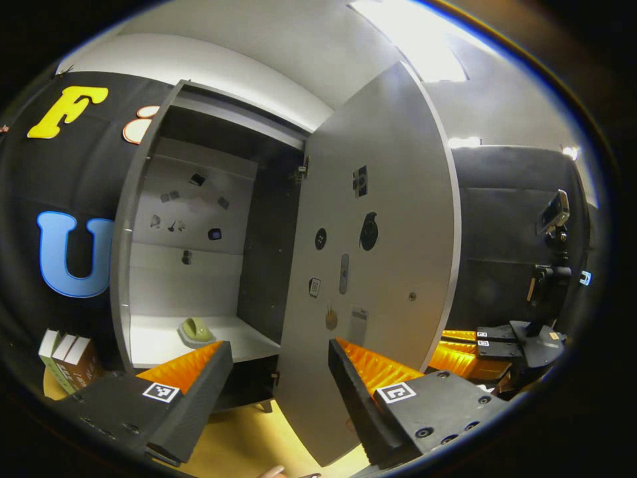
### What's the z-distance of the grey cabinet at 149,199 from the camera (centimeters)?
44.2 cm or so.

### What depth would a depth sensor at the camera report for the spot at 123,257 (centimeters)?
Close to 25.1 cm.

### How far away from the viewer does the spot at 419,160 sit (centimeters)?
Its depth is about 24.7 cm.

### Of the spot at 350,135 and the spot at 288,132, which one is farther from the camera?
The spot at 288,132 lies farther out.

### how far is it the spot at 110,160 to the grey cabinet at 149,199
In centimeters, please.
approx 27.2 cm

